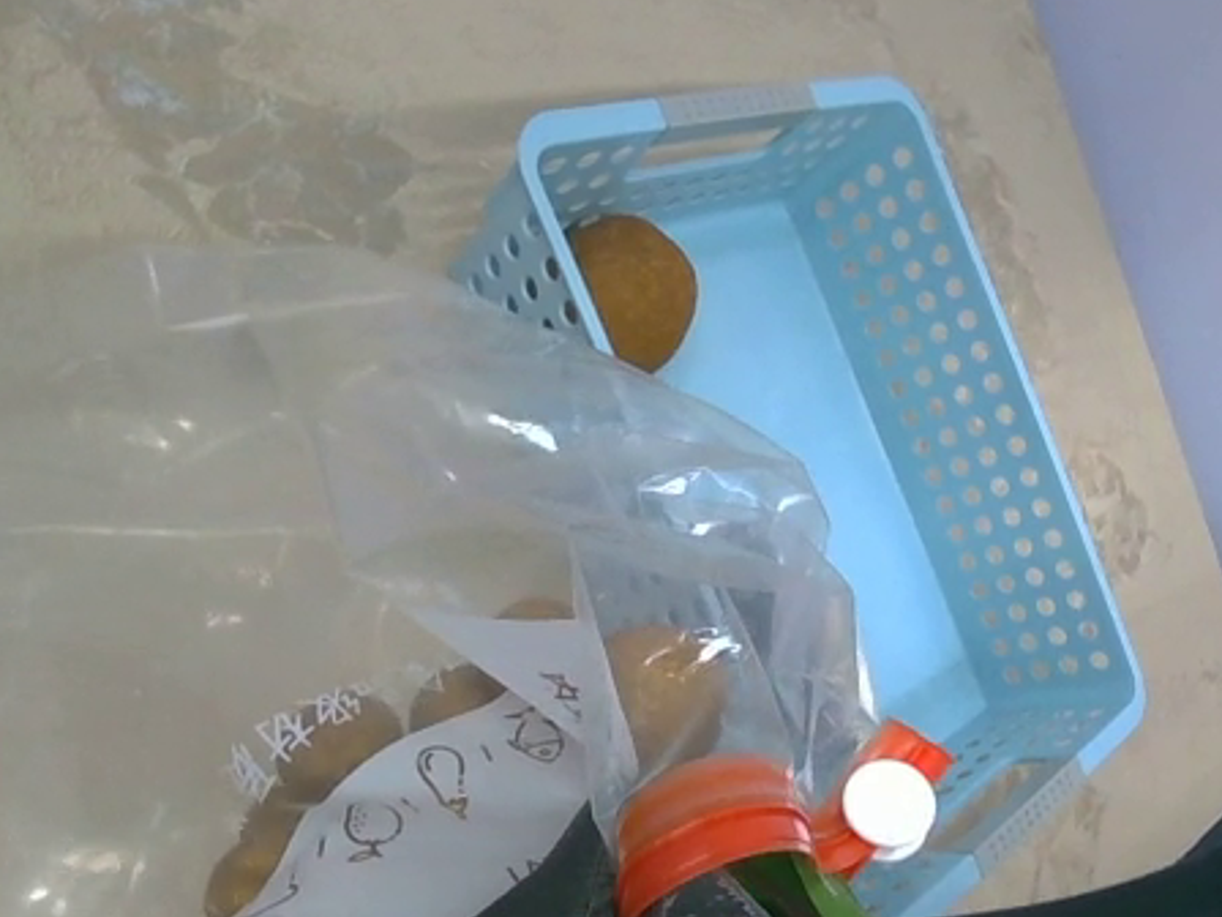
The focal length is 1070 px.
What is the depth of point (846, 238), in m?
0.484
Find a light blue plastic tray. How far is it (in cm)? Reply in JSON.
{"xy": [852, 337], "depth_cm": 50.2}
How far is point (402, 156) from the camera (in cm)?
38.8
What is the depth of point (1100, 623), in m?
0.468
